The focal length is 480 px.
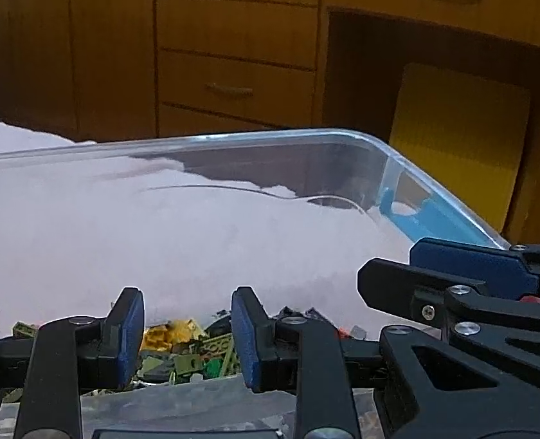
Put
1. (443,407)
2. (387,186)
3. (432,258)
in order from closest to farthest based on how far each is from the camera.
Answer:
(443,407), (432,258), (387,186)

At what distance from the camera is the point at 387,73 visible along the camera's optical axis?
1.441m

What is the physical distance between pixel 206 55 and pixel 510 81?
3.029 ft

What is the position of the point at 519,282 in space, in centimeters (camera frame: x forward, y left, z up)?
(16.6, -9.7, -2.5)

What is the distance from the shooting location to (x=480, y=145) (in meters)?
1.351

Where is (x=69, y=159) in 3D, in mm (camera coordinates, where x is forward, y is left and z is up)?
(240, 107, 31)

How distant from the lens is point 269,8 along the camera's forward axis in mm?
1135

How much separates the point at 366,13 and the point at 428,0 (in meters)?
0.157

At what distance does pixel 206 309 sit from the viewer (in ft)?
1.047

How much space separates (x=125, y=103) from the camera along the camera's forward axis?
4.836 feet

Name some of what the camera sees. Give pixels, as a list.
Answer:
- clear bin (154, 149)

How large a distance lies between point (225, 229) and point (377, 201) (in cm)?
9.7

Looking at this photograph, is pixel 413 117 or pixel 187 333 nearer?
pixel 187 333

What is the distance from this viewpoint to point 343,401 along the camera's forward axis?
7.4 cm

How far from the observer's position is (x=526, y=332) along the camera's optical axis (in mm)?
109

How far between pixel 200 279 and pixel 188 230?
0.125 ft

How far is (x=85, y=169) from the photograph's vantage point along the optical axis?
24.6 centimetres

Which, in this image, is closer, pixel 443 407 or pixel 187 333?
pixel 443 407
